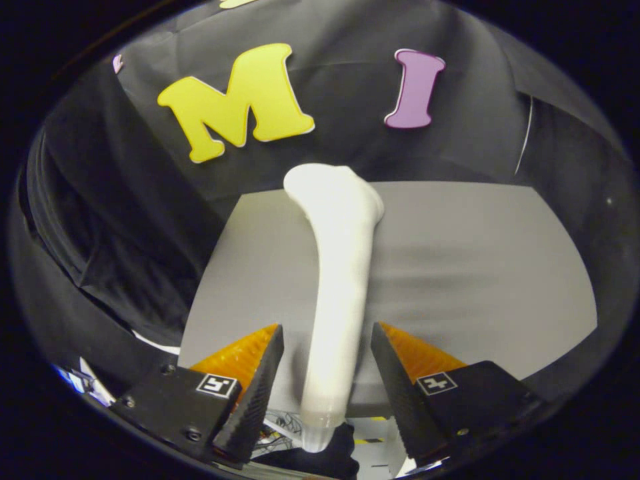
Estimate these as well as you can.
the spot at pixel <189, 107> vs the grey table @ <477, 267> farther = spot at pixel <189, 107>
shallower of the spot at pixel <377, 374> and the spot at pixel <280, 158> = spot at pixel <377, 374>
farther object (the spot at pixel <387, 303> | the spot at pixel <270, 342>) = spot at pixel <387, 303>
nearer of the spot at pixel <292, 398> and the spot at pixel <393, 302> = spot at pixel <292, 398>
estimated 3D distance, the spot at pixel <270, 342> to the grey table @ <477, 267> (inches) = 8.6
